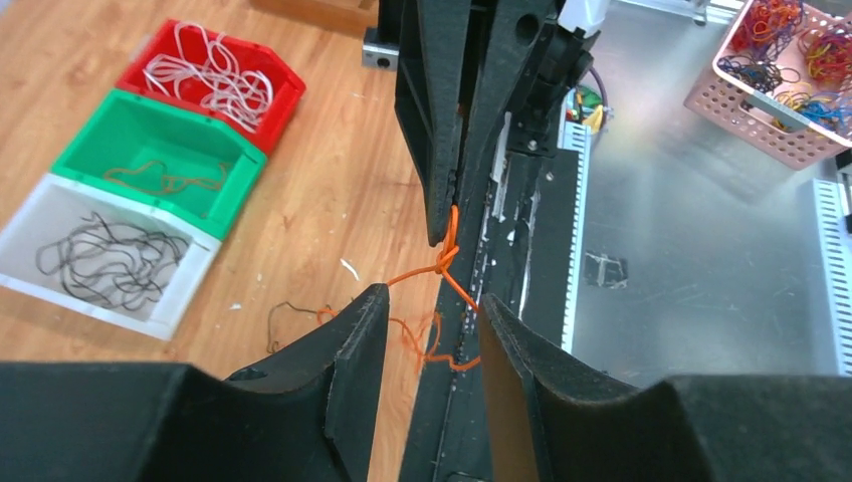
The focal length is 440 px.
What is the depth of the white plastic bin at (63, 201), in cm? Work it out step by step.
Real span: about 12.0 cm
Edges: (84, 313), (124, 199)
Span in the image = sqrt((124 - 84)^2 + (313 - 199)^2) = 121 px
Distance = focal length * real span / span in the image = 440 * 12.0 / 121 = 43.6 cm
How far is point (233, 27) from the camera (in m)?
0.65
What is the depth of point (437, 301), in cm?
52.5
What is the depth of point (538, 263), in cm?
54.8
